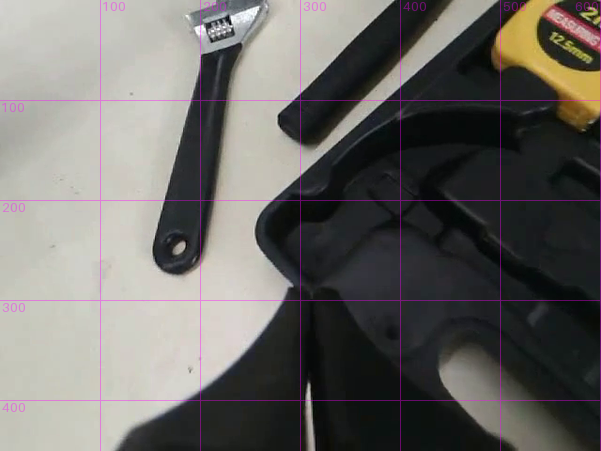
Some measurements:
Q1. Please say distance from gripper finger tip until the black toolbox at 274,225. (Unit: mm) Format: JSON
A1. {"value_mm": 93}

